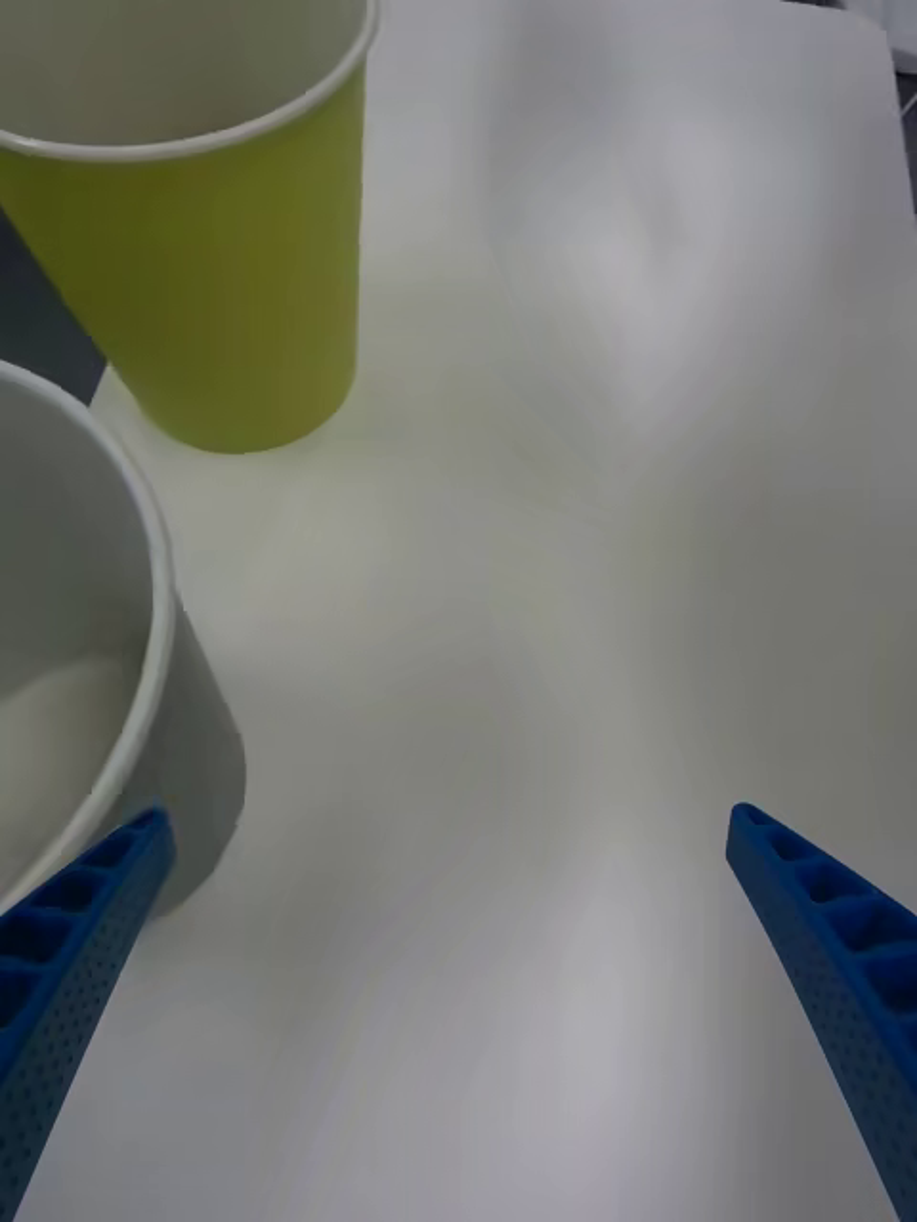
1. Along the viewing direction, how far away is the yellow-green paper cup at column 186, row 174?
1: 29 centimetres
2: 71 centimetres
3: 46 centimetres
1: 29 centimetres
